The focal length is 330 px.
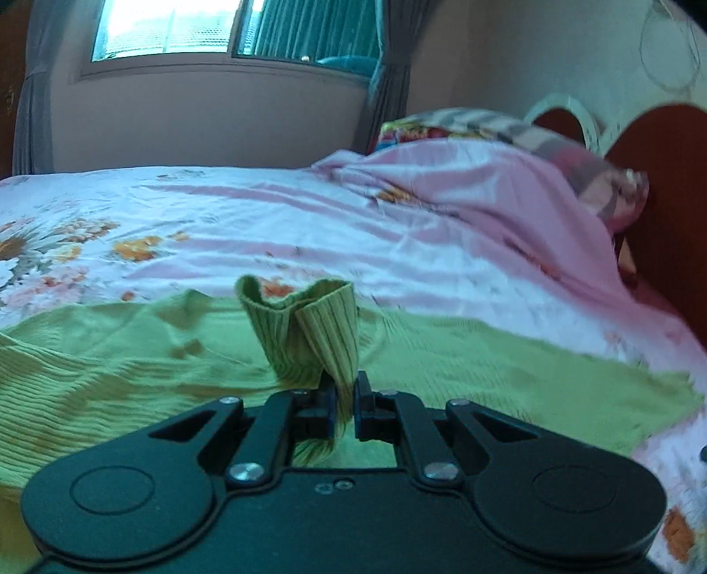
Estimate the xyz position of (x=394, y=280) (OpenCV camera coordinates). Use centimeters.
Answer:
(5.2, -1.9, 35.8)

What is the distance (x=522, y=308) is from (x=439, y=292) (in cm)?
11.4

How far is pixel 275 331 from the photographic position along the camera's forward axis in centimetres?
14.0

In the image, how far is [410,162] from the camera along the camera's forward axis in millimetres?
637

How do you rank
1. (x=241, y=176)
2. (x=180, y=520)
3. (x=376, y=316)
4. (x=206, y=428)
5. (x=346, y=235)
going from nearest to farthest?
(x=180, y=520) → (x=206, y=428) → (x=376, y=316) → (x=346, y=235) → (x=241, y=176)

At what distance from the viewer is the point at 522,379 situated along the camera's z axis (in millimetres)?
240

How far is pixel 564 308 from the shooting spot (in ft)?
1.301

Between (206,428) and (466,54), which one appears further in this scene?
(466,54)

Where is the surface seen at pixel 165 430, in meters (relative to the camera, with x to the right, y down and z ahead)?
(-0.048, 0.035, 0.071)

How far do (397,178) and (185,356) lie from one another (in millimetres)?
551

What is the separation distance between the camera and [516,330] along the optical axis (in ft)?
1.036

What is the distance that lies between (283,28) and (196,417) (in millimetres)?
2278

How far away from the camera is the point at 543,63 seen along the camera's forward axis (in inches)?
34.12

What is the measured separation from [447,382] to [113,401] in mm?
223

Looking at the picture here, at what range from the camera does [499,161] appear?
19.75 inches

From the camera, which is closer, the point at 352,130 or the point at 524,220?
the point at 524,220

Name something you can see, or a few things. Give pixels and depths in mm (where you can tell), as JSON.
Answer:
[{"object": "pink blanket", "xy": [464, 186], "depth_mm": 531}, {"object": "window", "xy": [176, 26]}, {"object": "floral bedspread", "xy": [220, 230], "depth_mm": 401}, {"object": "light green ribbed knit garment", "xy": [132, 353], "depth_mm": 188}]

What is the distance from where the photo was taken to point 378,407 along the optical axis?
0.105m
